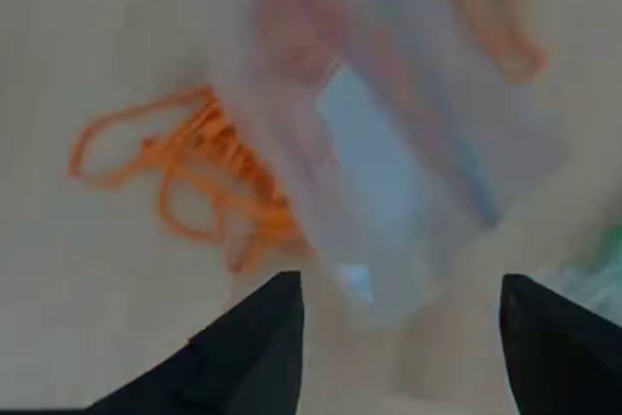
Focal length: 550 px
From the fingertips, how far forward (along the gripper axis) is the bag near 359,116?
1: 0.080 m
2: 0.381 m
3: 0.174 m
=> 3: 0.174 m
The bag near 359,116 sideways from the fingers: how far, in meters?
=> left by 0.005 m
